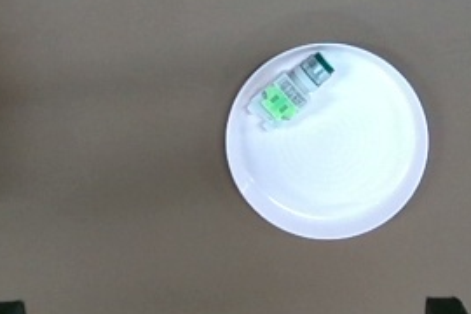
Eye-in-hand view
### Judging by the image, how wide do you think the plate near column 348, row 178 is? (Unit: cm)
roughly 18.6 cm

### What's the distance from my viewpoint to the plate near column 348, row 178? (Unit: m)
Looks like 0.636 m.

